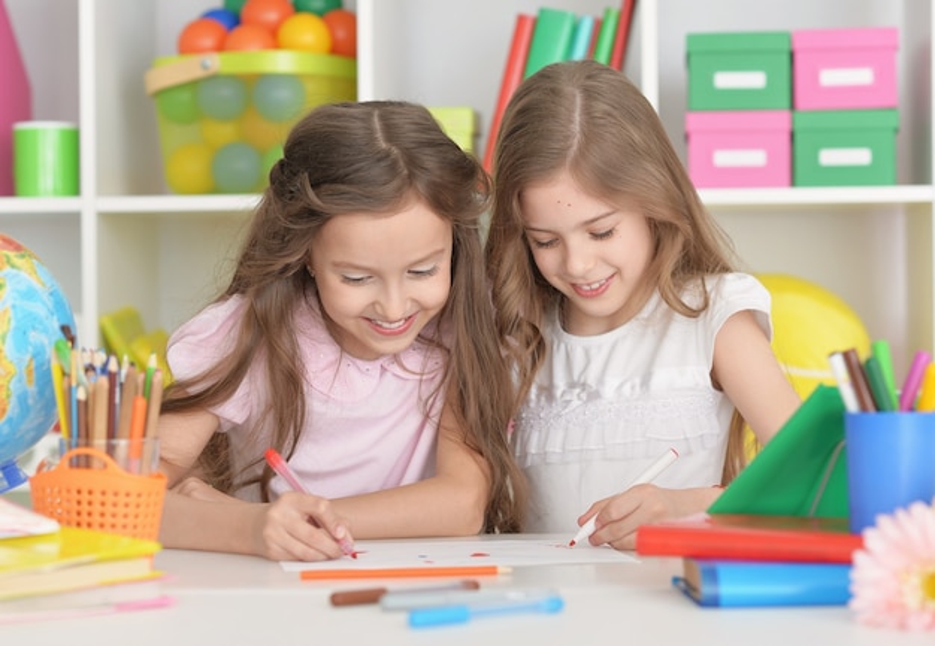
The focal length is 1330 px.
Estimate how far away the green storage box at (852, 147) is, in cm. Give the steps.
Edges: (792, 147), (897, 147)
True size ≈ 18.2 cm
Apparent size = 897 − 792 = 105 px
Depth = focal length × true size ÷ apparent size = 1330 × 18.2 ÷ 105 = 230.5 cm
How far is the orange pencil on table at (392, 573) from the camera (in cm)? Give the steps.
Edges: (299, 575), (510, 571)
True size ≈ 15.5 cm
Apparent size = √((510 − 299)² + (575 − 571)²) = 211 px
Depth = focal length × true size ÷ apparent size = 1330 × 15.5 ÷ 211 = 97.7 cm
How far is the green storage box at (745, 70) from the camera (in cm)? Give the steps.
Edges: (686, 70), (791, 70)
True size ≈ 18.3 cm
Apparent size = 791 − 686 = 105 px
Depth = focal length × true size ÷ apparent size = 1330 × 18.3 ÷ 105 = 231.8 cm
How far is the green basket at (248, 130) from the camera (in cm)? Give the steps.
Edges: (145, 86), (356, 86)
True size ≈ 38.9 cm
Apparent size = 356 − 145 = 211 px
Depth = focal length × true size ÷ apparent size = 1330 × 38.9 ÷ 211 = 245.2 cm
